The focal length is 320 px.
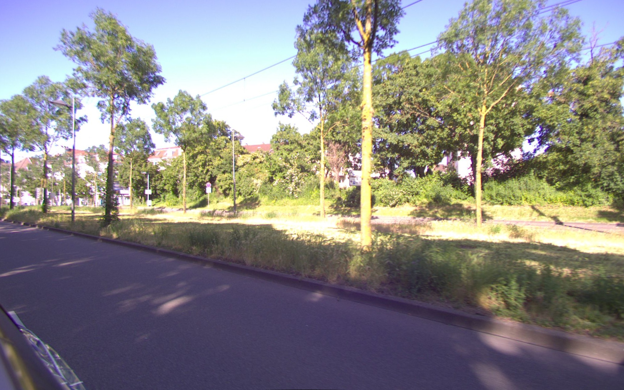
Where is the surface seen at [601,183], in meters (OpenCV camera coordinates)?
(18.55, -0.65, 20.45)

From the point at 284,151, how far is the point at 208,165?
1271 centimetres

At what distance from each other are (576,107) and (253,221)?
22.9 metres

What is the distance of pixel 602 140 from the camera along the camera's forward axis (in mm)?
21741

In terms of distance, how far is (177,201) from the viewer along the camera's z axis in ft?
182

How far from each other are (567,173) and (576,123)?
178 inches

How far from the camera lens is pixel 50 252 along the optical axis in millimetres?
9411

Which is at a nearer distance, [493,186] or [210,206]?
[493,186]

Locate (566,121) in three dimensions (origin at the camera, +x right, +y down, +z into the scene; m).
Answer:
(15.82, -4.33, 19.81)

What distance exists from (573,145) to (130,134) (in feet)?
122

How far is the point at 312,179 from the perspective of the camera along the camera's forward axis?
35738 mm

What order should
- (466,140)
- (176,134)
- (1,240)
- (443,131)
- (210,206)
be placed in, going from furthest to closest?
(210,206) → (443,131) → (176,134) → (466,140) → (1,240)

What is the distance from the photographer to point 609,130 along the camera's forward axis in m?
21.2

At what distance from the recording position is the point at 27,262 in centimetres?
793

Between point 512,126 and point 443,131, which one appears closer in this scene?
point 512,126

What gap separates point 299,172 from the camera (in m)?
37.3

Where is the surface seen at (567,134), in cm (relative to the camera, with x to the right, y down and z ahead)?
(1819, -404, 2269)

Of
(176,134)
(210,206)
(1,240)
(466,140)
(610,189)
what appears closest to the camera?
(1,240)

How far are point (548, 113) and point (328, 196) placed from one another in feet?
62.1

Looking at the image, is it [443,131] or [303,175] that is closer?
[443,131]

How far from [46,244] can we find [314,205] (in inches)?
926

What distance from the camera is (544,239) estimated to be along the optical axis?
33.6ft

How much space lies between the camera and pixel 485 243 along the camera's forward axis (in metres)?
9.58
